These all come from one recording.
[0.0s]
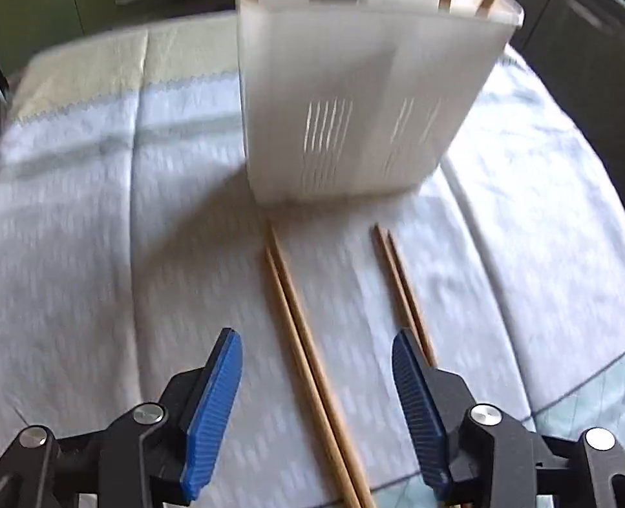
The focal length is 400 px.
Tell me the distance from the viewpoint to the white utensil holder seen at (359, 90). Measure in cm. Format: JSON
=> {"estimate_cm": 18.6}
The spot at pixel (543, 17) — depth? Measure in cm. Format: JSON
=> {"estimate_cm": 67.6}
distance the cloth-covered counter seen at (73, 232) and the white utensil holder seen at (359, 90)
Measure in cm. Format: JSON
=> {"estimate_cm": 21.5}
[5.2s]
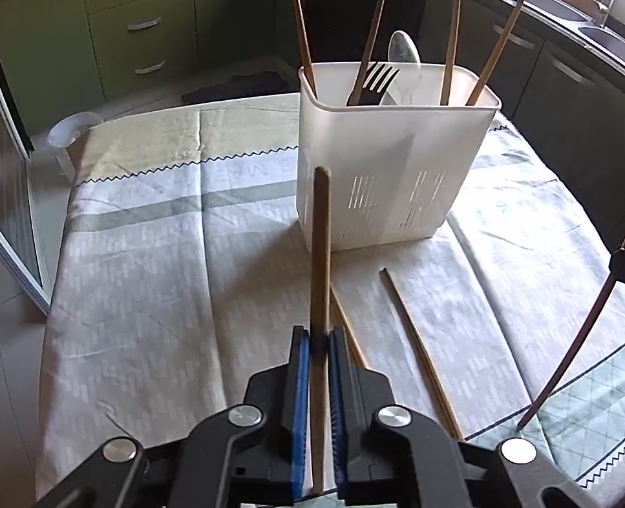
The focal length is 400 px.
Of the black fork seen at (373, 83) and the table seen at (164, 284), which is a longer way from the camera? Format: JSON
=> {"estimate": "table"}
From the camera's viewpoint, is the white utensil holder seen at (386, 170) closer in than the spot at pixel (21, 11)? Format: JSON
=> {"estimate": true}
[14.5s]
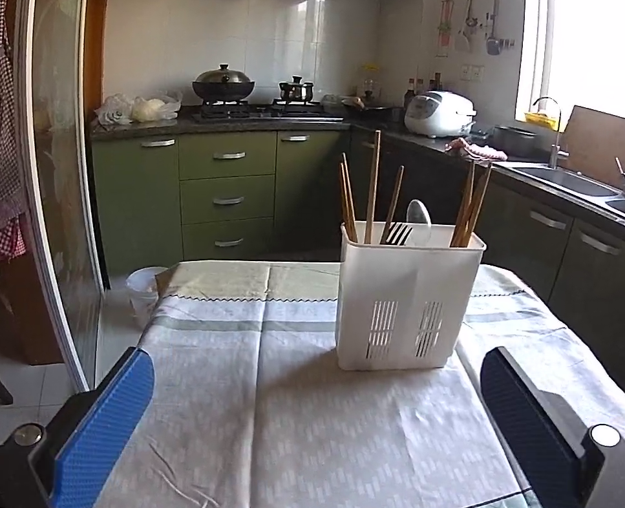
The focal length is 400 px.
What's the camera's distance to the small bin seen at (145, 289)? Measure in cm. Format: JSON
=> {"estimate_cm": 159.0}
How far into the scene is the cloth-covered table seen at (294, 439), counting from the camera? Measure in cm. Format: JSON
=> {"estimate_cm": 34.1}
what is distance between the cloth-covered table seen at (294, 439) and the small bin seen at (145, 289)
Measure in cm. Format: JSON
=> {"estimate_cm": 143.0}
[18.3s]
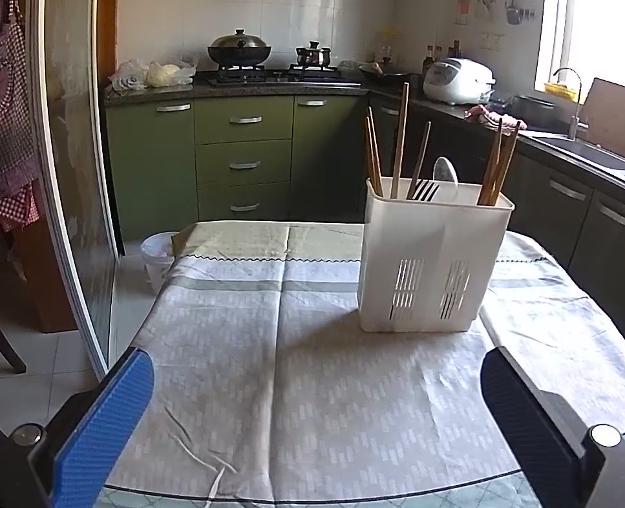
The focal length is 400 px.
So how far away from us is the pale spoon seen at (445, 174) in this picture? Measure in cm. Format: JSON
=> {"estimate_cm": 39.5}
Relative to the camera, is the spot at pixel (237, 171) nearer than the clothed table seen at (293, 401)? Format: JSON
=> {"estimate": false}
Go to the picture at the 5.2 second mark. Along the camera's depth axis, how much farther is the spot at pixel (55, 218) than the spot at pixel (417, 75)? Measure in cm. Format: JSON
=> {"estimate_cm": 95.8}
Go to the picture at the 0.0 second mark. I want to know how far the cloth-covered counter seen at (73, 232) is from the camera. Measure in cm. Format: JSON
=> {"estimate_cm": 24.9}
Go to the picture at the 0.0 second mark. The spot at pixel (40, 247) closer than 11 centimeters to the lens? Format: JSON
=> {"estimate": false}
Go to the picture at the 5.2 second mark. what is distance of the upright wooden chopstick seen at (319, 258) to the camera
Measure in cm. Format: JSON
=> {"estimate_cm": 11.6}
